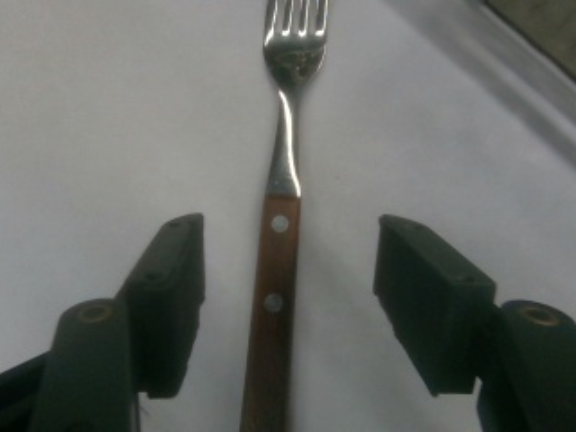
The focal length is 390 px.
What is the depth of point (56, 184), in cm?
15.5
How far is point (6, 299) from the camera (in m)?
0.151
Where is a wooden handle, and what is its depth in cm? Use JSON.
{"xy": [270, 346], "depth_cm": 13.5}
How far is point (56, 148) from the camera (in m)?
0.156
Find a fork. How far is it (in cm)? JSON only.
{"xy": [294, 33], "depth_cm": 15.5}
